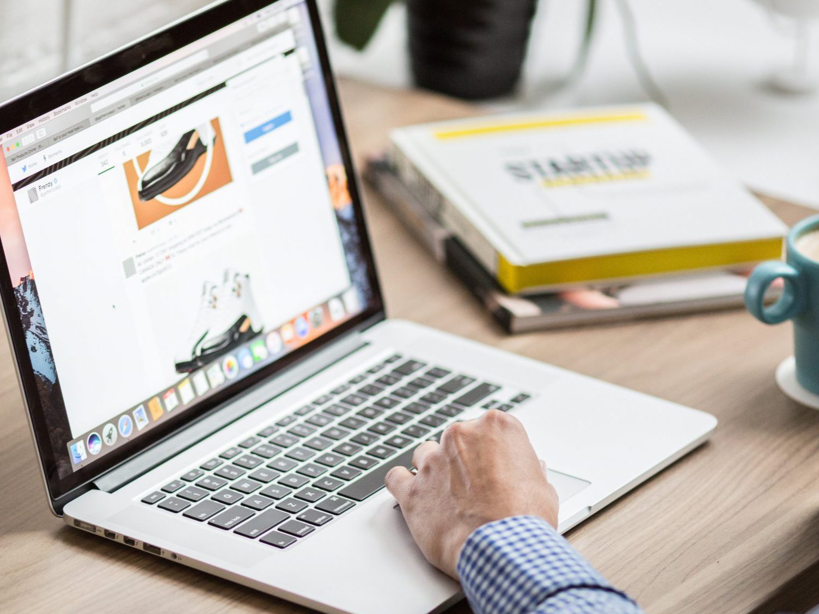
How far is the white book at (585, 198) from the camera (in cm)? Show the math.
Edge pixels: (391, 136), (780, 252)
Physical span ~ 29.8 cm
Span in pixels = sqrt((780 - 391)**2 + (252 - 136)**2) = 406 px
Focal length ~ 3050 px
Distance = focal length * physical span / span in pixels = 3050 * 29.8 / 406 = 223.9 cm
